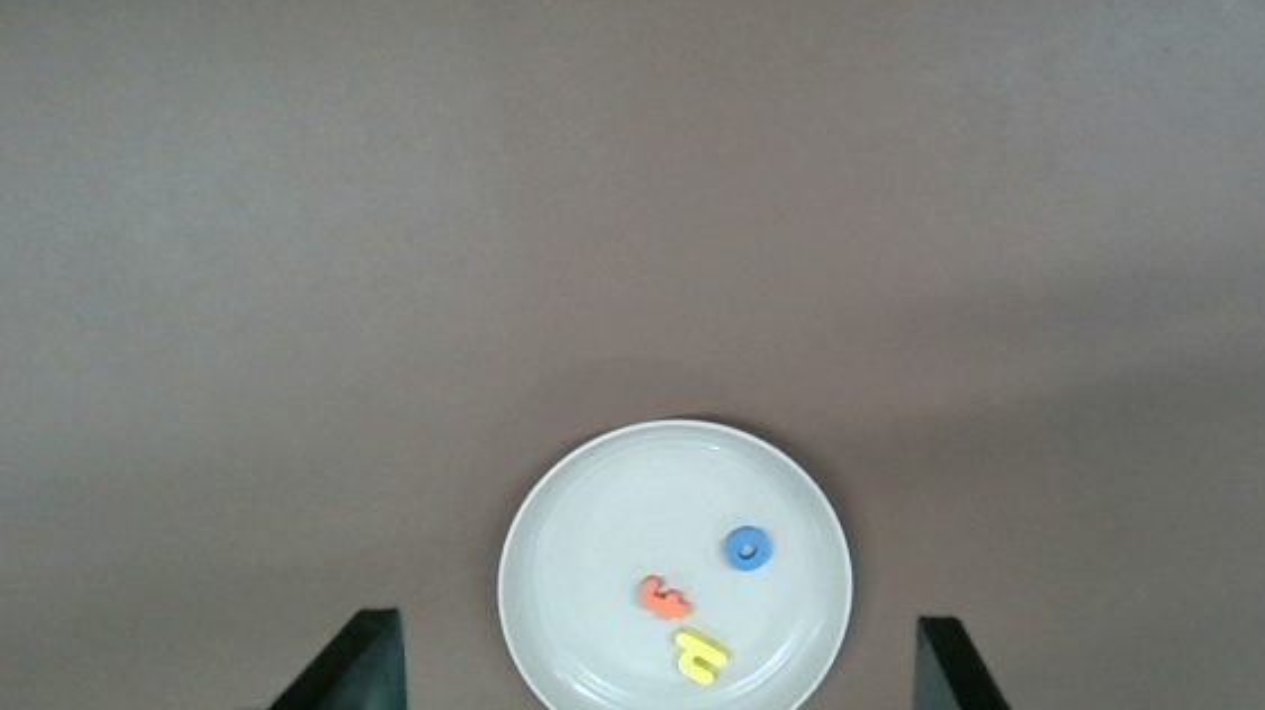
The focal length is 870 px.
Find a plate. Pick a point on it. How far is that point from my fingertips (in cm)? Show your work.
Where the fingertips would meet: pixel (667, 634), depth: about 16.4 cm
Plate: pixel (670, 630), depth: about 51.0 cm
Forward = object depth - fingertip depth = 51.0 - 16.4 = 34.6 cm
Right of the fingertips: about -2.1 cm
Down from the fingertips: about 12.4 cm
Straight-line distance = sqrt(forward^2 + right^2 + down^2) = sqrt(34.6^2 + (-2.1)^2 + 12.4^2) = 36.8 cm
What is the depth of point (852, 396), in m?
0.50
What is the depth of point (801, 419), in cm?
50.2
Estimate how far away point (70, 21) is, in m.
0.46
